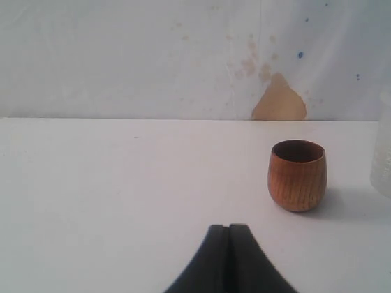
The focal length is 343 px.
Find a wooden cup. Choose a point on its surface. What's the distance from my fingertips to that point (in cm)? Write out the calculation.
Where the fingertips would meet: pixel (227, 243), depth ≈ 12.0 cm
Wooden cup: pixel (298, 175), depth ≈ 41.4 cm
Forward = object depth − fingertip depth = 41.4 − 12.0 = 29.4 cm
Right of the fingertips ≈ 8.9 cm
Down from the fingertips ≈ -0.4 cm
Distance = √(forward² + right² + down²) = √(29.4² + 8.9² + (-0.4)²) = 30.7 cm
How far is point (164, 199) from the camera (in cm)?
48.8
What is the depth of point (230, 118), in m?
0.742
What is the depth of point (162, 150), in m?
0.628
